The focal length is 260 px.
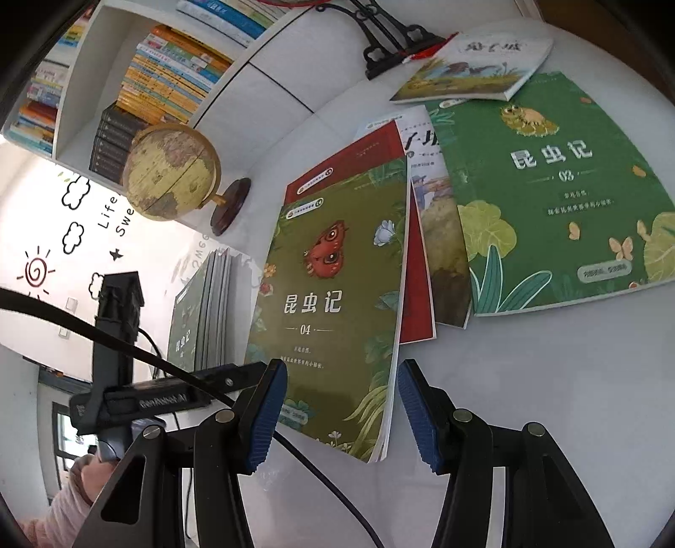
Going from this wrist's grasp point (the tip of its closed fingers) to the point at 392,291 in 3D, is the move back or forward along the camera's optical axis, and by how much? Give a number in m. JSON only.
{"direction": "forward", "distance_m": 0.031}

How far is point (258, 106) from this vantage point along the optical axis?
0.377 m

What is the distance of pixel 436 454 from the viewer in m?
0.064

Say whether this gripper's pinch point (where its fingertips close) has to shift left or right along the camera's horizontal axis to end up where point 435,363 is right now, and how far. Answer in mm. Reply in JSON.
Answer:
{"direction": "right", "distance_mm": 54}

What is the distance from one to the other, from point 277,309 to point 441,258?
151 millimetres

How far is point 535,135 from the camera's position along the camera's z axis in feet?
0.394

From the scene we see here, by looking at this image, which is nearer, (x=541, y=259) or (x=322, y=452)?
(x=541, y=259)

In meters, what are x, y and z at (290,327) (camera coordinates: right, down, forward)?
(-0.043, 0.025, 0.216)

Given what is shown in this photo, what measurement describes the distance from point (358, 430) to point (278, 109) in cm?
52.2

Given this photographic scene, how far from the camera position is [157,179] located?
0.312 metres

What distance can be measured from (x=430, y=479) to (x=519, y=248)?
0.456ft

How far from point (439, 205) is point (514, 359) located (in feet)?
0.374

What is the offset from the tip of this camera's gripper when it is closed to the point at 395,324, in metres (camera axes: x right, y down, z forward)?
(0.031, -0.021, 0.023)

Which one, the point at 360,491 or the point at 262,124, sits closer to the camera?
the point at 360,491

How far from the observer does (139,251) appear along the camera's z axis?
1.371 m

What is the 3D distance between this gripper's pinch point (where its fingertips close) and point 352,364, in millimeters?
35

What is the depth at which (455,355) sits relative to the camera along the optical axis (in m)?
0.134

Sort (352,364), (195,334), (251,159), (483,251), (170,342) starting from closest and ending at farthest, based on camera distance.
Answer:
(483,251), (352,364), (195,334), (170,342), (251,159)

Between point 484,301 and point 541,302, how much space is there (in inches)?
1.27

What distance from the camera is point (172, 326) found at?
406 millimetres

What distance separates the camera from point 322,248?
0.220 metres

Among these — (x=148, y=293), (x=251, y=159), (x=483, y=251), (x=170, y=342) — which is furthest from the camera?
(x=148, y=293)

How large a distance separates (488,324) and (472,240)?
50 millimetres

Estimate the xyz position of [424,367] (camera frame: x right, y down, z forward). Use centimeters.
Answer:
(4.9, 4.1, 14.4)

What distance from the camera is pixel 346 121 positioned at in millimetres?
307

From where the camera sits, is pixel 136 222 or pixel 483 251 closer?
pixel 483 251

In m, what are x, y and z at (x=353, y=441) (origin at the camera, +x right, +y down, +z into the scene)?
(0.008, 0.090, 0.145)
